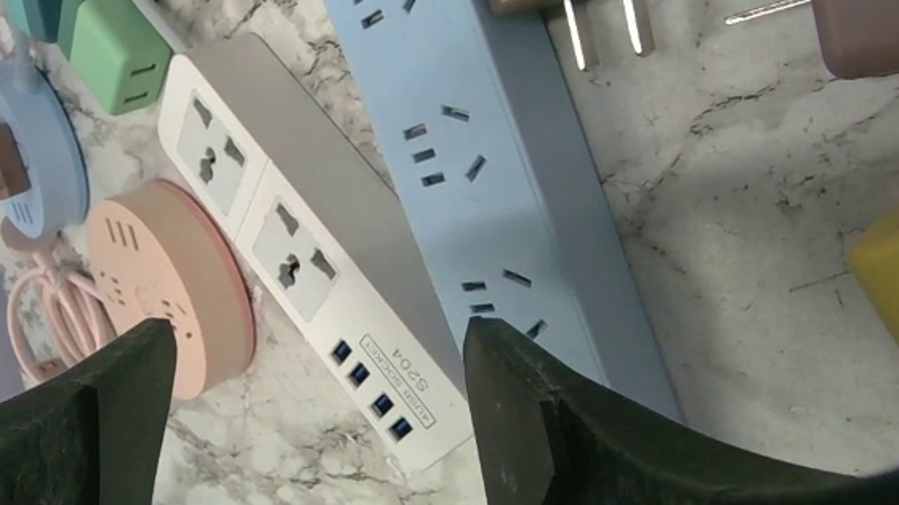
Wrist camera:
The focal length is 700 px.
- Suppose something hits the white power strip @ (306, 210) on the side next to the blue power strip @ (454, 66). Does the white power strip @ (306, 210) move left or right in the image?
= left
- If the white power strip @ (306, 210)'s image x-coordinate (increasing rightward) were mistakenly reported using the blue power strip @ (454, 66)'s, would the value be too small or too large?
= too large
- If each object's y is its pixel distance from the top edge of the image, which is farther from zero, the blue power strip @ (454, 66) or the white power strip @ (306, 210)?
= the white power strip
